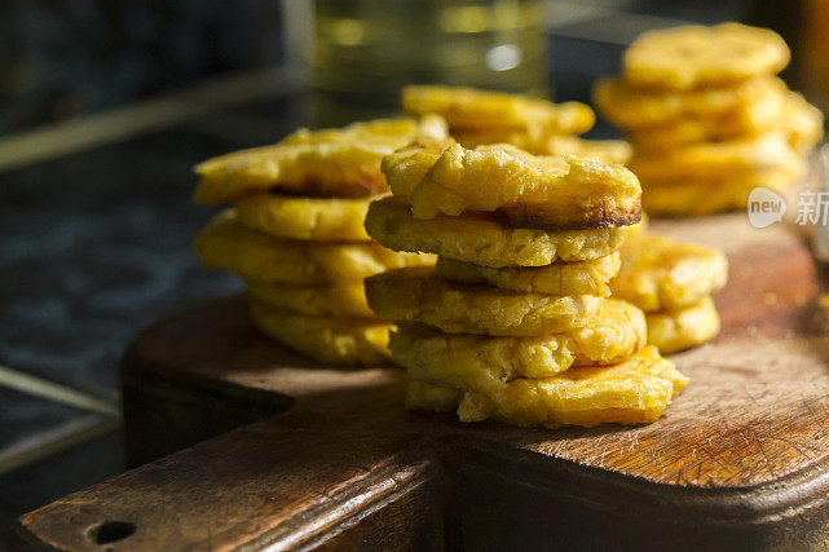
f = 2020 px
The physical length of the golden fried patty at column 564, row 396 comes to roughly 0.07m.
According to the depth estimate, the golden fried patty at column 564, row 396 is 0.50m from the camera.
